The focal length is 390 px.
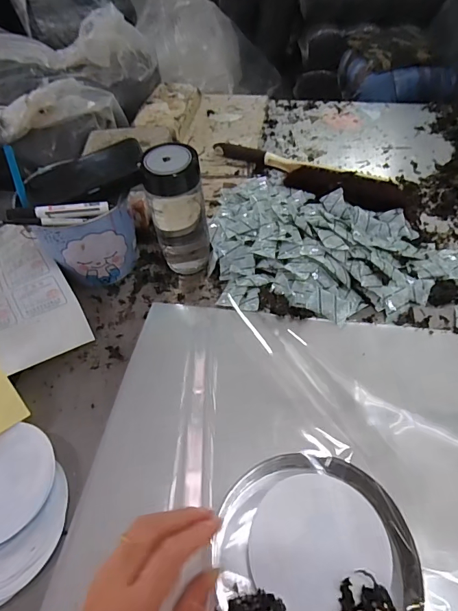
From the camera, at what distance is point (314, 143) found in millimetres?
809

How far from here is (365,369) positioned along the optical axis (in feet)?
1.64

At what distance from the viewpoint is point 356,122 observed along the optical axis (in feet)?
2.77

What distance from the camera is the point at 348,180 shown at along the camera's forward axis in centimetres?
67.8

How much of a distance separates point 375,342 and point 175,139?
22.20 inches

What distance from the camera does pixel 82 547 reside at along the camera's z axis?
15.89 inches

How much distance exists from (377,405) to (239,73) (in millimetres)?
2036

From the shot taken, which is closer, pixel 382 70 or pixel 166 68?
pixel 382 70

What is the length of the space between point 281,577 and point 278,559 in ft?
0.04

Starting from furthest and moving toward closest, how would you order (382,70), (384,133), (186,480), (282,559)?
(382,70) → (384,133) → (186,480) → (282,559)

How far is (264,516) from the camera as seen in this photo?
13.72 inches

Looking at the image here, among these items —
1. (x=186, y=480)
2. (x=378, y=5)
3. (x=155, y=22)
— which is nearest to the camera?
(x=186, y=480)

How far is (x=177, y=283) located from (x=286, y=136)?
449 mm

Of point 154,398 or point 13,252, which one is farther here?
point 13,252

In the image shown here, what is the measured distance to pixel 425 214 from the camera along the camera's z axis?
0.66 m

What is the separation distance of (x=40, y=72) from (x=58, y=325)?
67.1 centimetres

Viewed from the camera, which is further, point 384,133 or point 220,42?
point 220,42

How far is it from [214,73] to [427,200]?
1608 millimetres

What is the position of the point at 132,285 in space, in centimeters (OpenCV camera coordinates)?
(-15.1, -3.2, 60.7)

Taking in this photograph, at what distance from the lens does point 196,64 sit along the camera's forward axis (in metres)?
1.90

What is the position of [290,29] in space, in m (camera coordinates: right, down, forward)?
(0.313, -1.402, 1.979)

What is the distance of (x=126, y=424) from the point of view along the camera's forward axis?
476 millimetres

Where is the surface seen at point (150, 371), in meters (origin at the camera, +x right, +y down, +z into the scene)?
(-0.103, 0.087, 0.511)
